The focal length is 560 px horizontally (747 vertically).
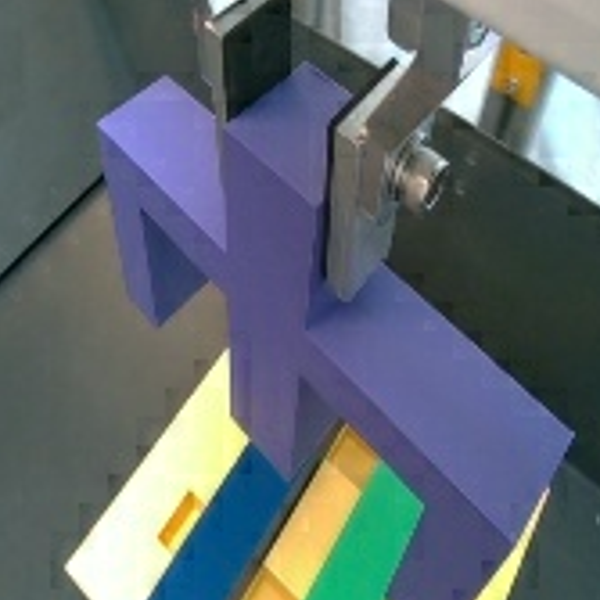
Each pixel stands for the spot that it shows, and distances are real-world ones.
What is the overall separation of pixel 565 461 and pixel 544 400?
43 mm

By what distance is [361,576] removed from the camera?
326 millimetres

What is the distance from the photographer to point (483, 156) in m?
0.41

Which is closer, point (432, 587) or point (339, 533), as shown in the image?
point (432, 587)

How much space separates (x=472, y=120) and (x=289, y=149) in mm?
344

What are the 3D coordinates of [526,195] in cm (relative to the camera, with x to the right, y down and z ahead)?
(15.7, -5.4, 40.0)

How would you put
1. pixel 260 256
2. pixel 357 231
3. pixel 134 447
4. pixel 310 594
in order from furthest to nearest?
pixel 134 447 > pixel 310 594 > pixel 260 256 > pixel 357 231

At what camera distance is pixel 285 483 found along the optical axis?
350mm

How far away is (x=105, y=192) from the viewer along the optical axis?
564mm

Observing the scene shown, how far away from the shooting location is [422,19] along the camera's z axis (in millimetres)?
110

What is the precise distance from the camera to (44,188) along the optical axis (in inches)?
20.96

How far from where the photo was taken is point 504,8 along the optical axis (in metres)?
0.07

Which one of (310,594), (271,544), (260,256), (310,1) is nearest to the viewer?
(260,256)

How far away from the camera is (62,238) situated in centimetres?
53.3

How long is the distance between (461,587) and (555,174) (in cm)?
29.4

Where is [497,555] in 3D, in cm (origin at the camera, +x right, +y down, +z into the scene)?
(4.7, 4.5, 13.3)

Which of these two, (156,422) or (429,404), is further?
(156,422)

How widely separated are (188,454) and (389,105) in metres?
0.31

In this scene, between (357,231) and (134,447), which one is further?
(134,447)

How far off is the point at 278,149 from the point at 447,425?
66 mm

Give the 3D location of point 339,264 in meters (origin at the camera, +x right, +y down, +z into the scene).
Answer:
(0.009, -0.006, 0.135)

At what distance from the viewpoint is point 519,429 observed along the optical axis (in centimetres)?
14.2

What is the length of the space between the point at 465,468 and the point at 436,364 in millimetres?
23
